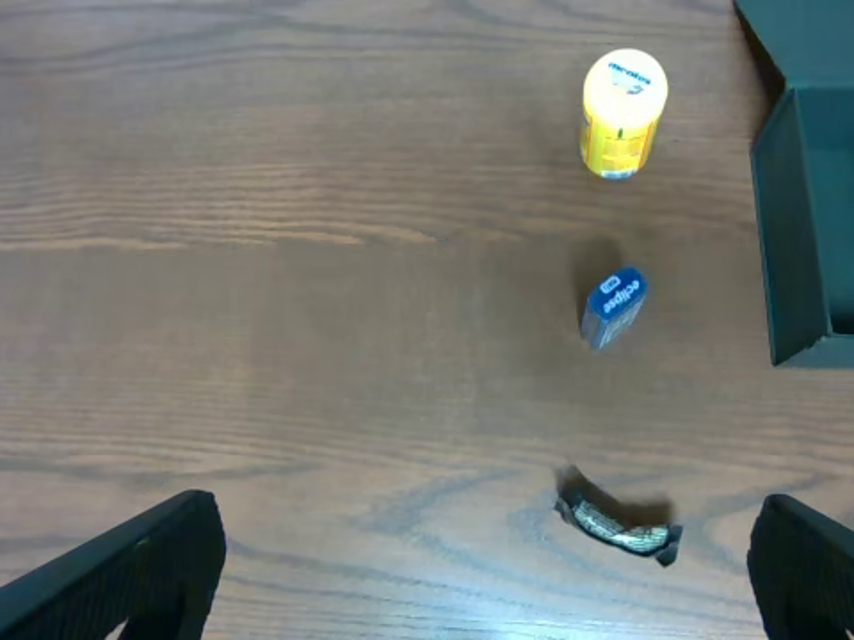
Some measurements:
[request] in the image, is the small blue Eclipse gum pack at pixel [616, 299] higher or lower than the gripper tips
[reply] In the image, the small blue Eclipse gum pack at pixel [616, 299] appears higher than the gripper tips.
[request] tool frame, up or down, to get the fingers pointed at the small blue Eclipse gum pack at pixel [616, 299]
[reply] In the end effector's frame, the vertical direction toward the small blue Eclipse gum pack at pixel [616, 299] is down.
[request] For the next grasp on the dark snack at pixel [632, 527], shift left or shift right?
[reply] With the gripper as reference, the dark snack at pixel [632, 527] sits to the right.
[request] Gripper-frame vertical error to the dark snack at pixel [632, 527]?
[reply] The up/down offset of the dark snack at pixel [632, 527] from the tool axis, in the gripper's frame, is 8.2 inches down.
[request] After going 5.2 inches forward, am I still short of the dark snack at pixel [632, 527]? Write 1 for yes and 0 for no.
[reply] 1
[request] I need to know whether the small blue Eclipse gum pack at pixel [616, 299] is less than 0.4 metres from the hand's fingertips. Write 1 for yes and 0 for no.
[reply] 1
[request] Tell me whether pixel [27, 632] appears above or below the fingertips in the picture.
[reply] Pixel [27, 632] appears below the fingertips in the picture.
